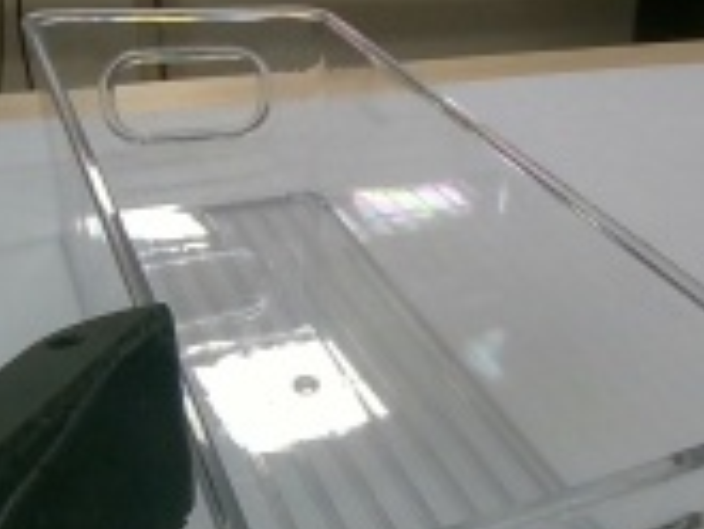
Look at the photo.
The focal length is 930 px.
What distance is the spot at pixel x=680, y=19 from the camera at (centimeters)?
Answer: Somewhere near 155.9 cm.
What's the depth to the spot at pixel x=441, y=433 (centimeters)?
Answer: 24.5 cm.
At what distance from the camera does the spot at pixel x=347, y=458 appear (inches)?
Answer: About 9.4 in.
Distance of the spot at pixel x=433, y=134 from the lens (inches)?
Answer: The depth is 10.4 in.
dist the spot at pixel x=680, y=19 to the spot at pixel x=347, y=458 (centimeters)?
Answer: Somewhere around 152.1 cm.
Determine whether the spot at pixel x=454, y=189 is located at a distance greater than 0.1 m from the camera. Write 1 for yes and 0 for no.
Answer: 1
